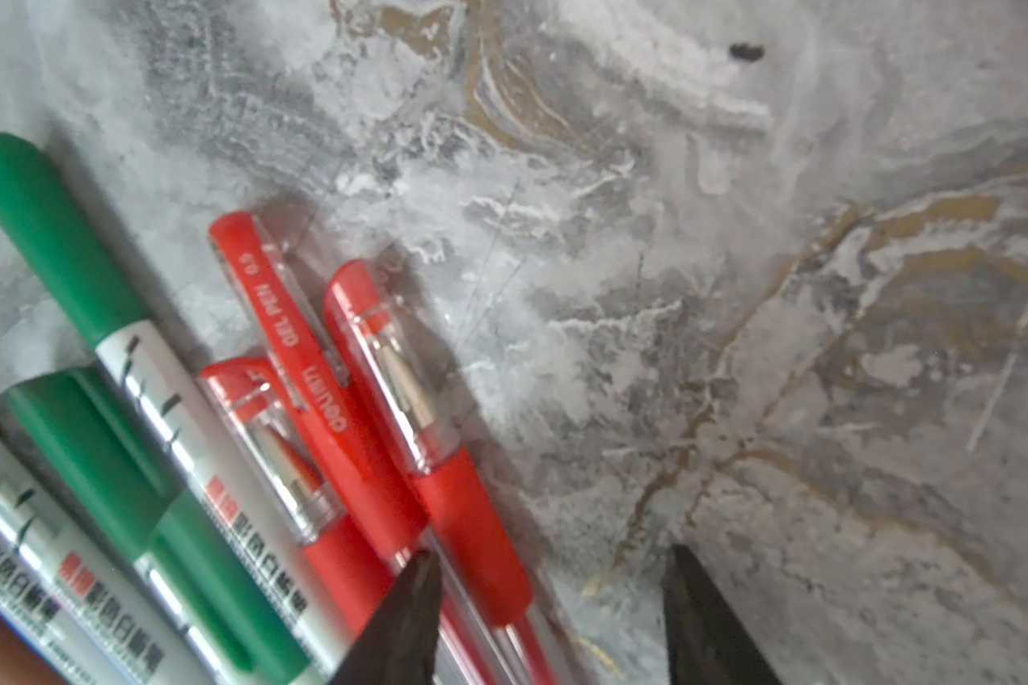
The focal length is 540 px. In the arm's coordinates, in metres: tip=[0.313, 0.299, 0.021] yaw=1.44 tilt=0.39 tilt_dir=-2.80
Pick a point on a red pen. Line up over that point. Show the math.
Red pen: pixel (395, 390)
Where the gripper would land: (566, 555)
Offset right in the image ≈ -0.030 m
Offset up in the image ≈ 0.030 m
Image right, in the arm's axes = (cos(yaw), sin(yaw)) = (cos(1.44), sin(1.44)) = (0.130, 0.991)
Image up, in the arm's axes = (-sin(yaw), cos(yaw)) = (-0.991, 0.130)
Move = offset right × image right + offset up × image up = -0.030 × (0.130, 0.991) + 0.030 × (-0.991, 0.130) = (-0.034, -0.026) m
Target = tip + move = (0.313, 0.299) + (-0.034, -0.026) = (0.279, 0.273) m
Length of the move = √((-0.034)² + (-0.026)²) = 0.043 m
Lined up to begin with (within 0.02 m)? 0.043 ≥ 0.02, so no
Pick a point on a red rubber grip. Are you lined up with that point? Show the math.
Red rubber grip: pixel (454, 497)
Where the gripper would land: (566, 555)
Offset right in the image ≈ -0.020 m
Offset up in the image ≈ 0.013 m
Image right, in the arm's axes = (cos(yaw), sin(yaw)) = (cos(1.44), sin(1.44)) = (0.130, 0.991)
Image up, in the arm's axes = (-sin(yaw), cos(yaw)) = (-0.991, 0.130)
Move = offset right × image right + offset up × image up = -0.020 × (0.130, 0.991) + 0.013 × (-0.991, 0.130) = (-0.015, -0.018) m
Target = tip + move = (0.313, 0.299) + (-0.015, -0.018) = (0.298, 0.281) m
Length of the move = √((-0.015)² + (-0.018)²) = 0.023 m
Lined up (within 0.02 m)? 0.023 ≥ 0.02, so no
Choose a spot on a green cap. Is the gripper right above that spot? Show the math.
Green cap: pixel (13, 178)
Where the gripper would land: (566, 555)
Offset right in the image ≈ -0.106 m
Offset up in the image ≈ 0.065 m
Image right, in the arm's axes = (cos(yaw), sin(yaw)) = (cos(1.44), sin(1.44)) = (0.130, 0.991)
Image up, in the arm's axes = (-sin(yaw), cos(yaw)) = (-0.991, 0.130)
Move = offset right × image right + offset up × image up = -0.106 × (0.130, 0.991) + 0.065 × (-0.991, 0.130) = (-0.078, -0.097) m
Target = tip + move = (0.313, 0.299) + (-0.078, -0.097) = (0.235, 0.202) m
Length of the move = √((-0.078)² + (-0.097)²) = 0.124 m
Lined up (within 0.02 m)? 0.124 ≥ 0.02, so no
